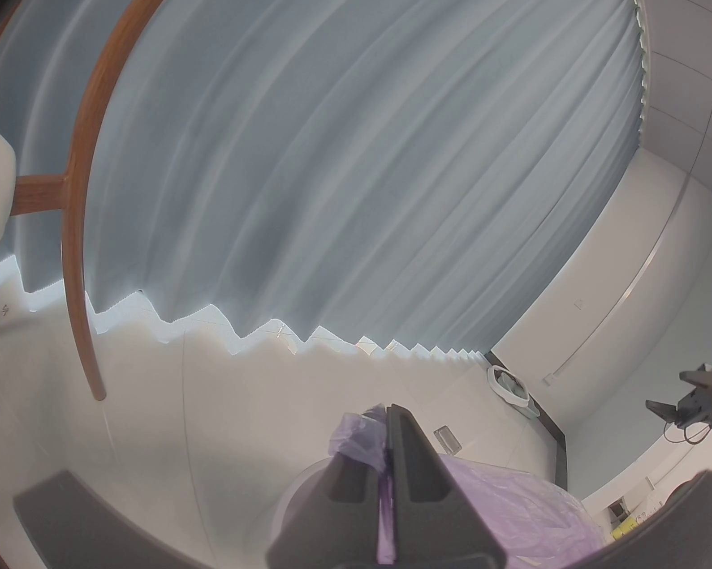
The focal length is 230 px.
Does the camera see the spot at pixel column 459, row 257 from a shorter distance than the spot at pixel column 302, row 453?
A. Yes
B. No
B. No
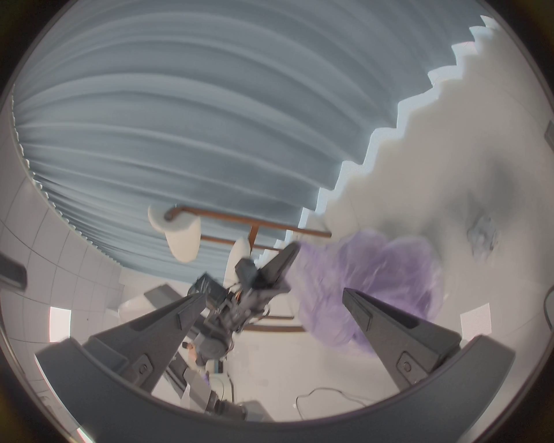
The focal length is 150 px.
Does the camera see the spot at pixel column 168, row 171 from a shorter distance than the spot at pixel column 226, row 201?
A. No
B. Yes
B. Yes
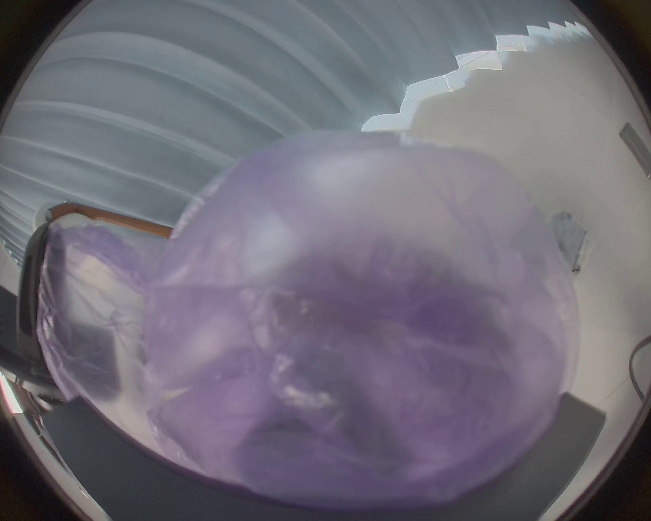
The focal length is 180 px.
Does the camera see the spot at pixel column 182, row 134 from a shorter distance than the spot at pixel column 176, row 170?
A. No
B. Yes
B. Yes
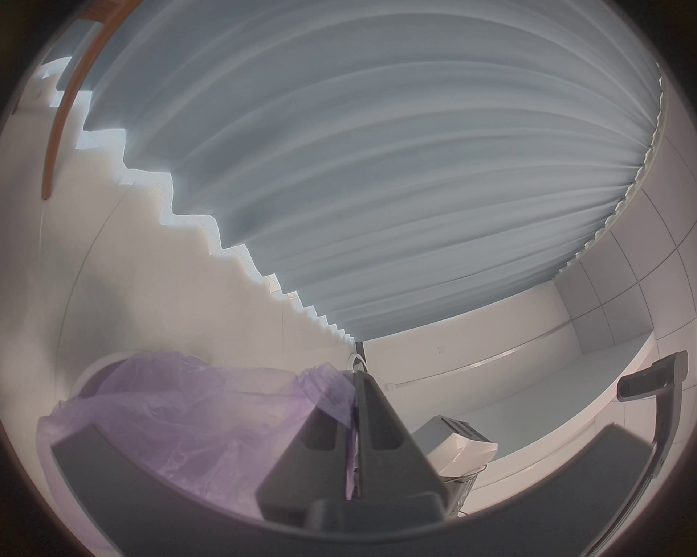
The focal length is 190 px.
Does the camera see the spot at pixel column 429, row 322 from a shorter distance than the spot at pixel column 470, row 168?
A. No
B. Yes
A. No
